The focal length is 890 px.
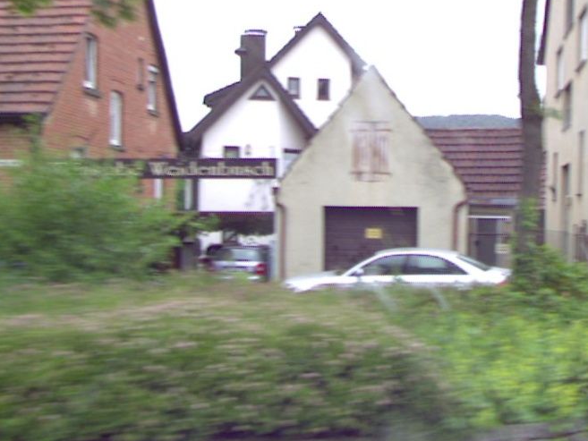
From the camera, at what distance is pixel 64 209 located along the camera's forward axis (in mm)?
9969

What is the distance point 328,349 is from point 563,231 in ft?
65.9

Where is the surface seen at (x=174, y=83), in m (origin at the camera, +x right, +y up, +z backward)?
(-3.74, 4.13, -28.31)

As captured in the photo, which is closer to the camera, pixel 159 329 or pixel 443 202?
pixel 159 329

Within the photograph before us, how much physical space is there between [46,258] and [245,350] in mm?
5868

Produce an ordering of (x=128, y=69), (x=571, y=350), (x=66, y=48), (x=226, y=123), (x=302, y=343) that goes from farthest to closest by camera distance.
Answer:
(x=226, y=123) > (x=128, y=69) > (x=66, y=48) > (x=571, y=350) > (x=302, y=343)

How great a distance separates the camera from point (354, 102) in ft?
61.7

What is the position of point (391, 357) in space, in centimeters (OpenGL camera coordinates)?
(54, -72, -483)

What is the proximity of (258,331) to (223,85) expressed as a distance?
37.6m

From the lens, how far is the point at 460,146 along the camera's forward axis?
30647mm

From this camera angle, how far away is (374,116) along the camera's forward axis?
18714mm

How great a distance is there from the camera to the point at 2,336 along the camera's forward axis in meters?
4.47

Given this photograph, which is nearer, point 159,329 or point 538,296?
point 159,329

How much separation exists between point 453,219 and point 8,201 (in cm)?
1086

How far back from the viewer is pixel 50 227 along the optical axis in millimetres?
10245

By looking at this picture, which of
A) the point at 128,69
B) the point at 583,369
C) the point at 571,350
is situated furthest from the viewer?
the point at 128,69

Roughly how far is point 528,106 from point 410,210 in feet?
33.6

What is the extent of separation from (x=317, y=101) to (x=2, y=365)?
33991 mm

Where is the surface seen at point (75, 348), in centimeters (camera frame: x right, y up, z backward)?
(-108, -61, -447)

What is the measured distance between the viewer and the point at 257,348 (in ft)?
15.3

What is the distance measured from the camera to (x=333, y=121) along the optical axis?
18.9 m

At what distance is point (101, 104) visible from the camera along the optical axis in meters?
23.4

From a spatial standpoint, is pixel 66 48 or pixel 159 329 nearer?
pixel 159 329
